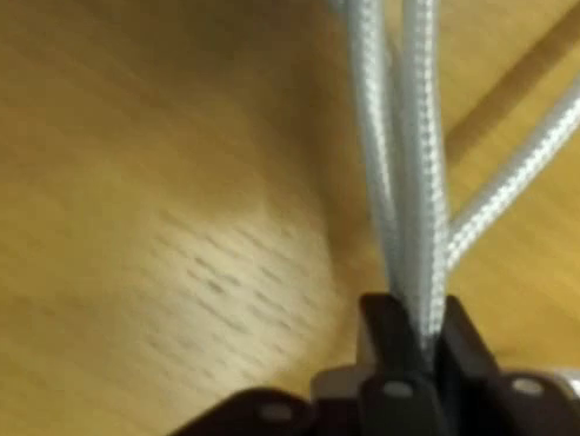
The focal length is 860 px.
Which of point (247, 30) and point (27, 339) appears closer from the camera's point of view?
point (247, 30)

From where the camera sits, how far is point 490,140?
7.24 inches

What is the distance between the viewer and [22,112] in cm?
17.2

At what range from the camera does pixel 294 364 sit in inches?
7.92

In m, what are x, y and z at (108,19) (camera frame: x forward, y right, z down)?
(0.167, -0.035, -0.038)

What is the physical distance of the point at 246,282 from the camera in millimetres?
191

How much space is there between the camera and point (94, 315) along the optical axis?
0.191 meters

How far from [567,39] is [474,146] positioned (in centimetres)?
2.8

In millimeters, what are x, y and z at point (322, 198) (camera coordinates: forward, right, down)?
(185, 7, -4)

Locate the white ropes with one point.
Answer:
(422, 76)

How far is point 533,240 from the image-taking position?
0.638ft

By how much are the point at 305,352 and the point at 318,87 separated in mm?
63

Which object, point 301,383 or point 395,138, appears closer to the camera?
point 395,138

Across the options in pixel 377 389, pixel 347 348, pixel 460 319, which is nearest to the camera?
pixel 377 389

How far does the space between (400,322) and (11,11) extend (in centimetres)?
9.4

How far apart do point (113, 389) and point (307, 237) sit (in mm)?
58

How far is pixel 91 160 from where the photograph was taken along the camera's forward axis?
177 mm

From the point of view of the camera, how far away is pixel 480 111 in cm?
18.1
